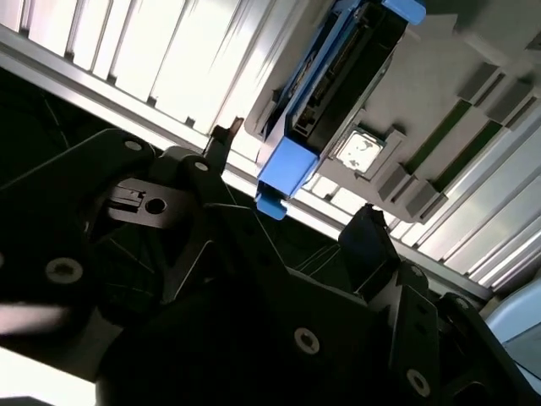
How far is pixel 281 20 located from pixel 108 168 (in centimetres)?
24.2

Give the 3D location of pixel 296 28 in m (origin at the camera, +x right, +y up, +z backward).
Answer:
(0.022, 0.142, -0.273)

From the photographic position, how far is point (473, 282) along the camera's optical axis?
0.399m

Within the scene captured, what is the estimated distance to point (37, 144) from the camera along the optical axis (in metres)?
1.216

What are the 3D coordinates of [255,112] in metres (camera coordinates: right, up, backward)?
(-0.012, 0.082, -0.306)

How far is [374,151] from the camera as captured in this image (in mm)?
305

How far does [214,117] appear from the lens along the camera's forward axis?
317mm

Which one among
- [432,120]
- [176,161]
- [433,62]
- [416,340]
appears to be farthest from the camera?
[432,120]

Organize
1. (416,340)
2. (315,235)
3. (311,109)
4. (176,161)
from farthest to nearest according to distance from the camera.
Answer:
(315,235) → (311,109) → (176,161) → (416,340)

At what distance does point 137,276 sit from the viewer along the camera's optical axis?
1470mm

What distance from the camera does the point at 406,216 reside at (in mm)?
348

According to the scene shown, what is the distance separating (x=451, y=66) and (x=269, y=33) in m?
0.156

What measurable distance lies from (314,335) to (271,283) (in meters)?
0.014

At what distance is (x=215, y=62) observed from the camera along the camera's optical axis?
293 millimetres

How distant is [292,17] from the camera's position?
0.273 meters

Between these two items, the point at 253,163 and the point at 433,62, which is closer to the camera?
the point at 433,62

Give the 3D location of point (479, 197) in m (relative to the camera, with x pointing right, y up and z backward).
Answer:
(0.218, 0.004, -0.343)

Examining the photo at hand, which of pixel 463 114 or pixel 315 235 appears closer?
pixel 463 114

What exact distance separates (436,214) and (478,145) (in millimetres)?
84

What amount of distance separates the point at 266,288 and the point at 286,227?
130.0cm

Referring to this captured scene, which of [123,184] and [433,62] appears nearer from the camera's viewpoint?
[123,184]

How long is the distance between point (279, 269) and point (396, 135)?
0.258 meters

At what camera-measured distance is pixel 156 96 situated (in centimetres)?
31.1
